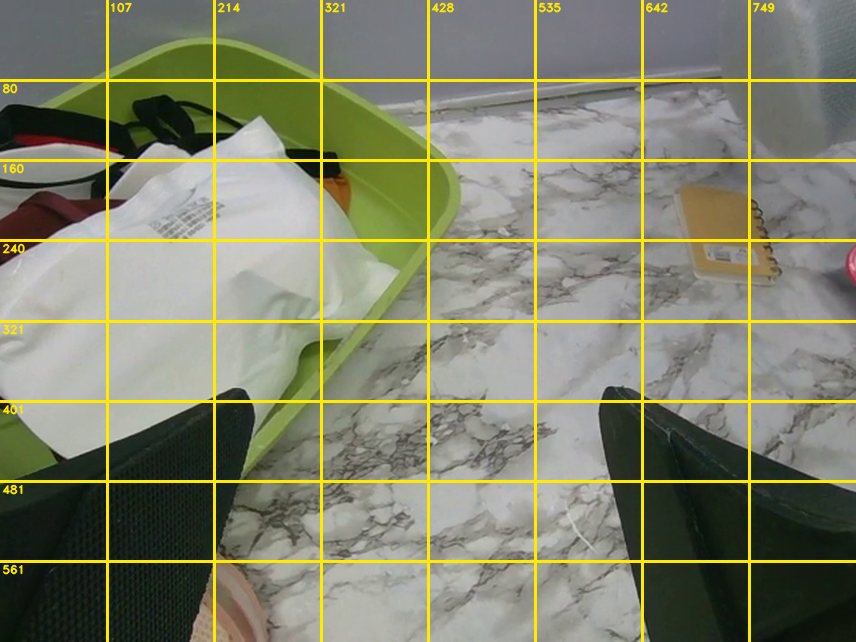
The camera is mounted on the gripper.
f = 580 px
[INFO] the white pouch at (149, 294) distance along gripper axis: 14.3 cm
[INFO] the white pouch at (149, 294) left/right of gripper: left
